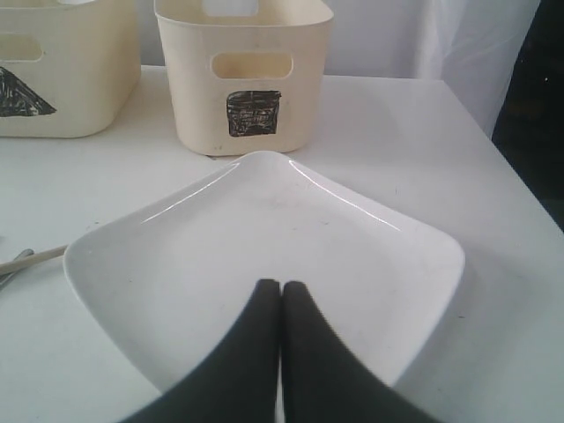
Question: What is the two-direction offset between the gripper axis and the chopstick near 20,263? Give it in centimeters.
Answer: 20.3cm to the left and 10.2cm down

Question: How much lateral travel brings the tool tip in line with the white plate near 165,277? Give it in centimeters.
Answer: 9.0cm to the left

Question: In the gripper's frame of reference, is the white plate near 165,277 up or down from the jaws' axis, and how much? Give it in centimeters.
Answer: 11.2cm down

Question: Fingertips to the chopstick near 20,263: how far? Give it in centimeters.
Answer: Approx. 30.7cm

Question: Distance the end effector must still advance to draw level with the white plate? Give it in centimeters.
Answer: Approx. 20.2cm

